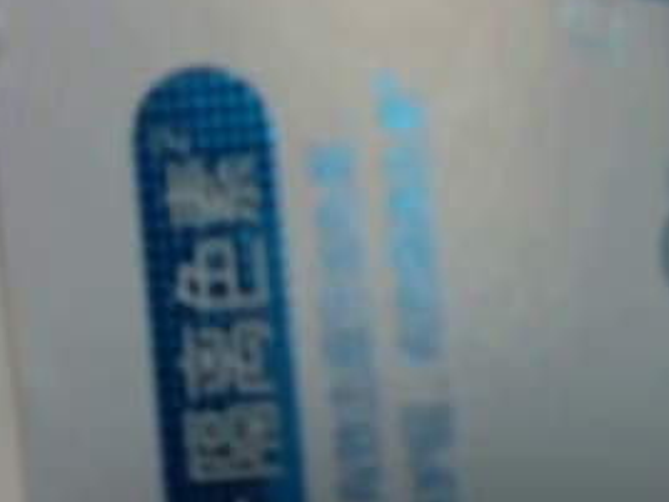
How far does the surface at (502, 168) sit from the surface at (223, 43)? Measured point to point, the surface at (223, 43) and the surface at (502, 168) are 0.6 inches apart.
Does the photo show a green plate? nope
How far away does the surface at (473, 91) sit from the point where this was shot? Seen from the camera, the surface at (473, 91) lies at a depth of 3.2 inches.
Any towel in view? nope
